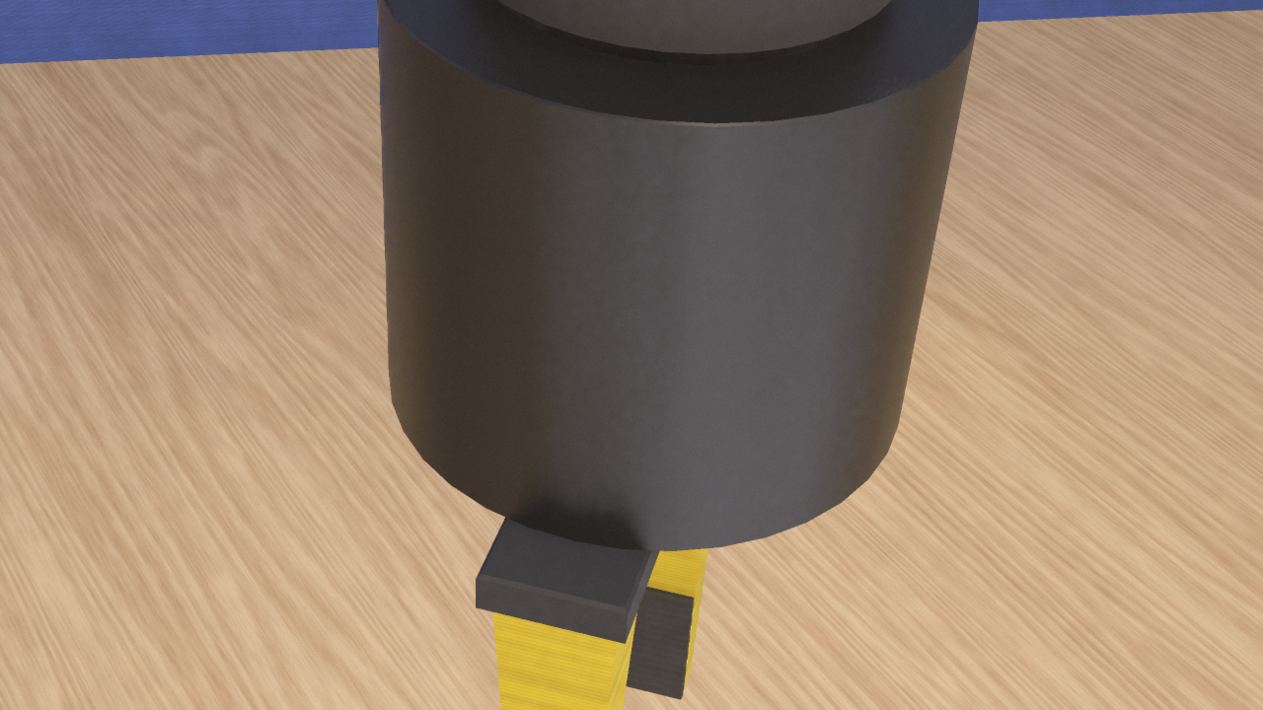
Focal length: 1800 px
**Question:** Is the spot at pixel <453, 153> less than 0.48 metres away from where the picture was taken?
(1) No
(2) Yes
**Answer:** 2

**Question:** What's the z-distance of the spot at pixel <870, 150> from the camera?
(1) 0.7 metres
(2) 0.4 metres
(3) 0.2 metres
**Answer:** 3

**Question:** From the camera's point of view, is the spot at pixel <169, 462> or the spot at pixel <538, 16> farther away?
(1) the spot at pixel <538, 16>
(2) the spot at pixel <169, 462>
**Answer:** 2

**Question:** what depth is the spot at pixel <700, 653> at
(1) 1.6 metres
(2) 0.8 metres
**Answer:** 1

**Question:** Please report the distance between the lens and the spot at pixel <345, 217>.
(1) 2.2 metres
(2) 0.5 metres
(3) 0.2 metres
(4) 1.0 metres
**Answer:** 1

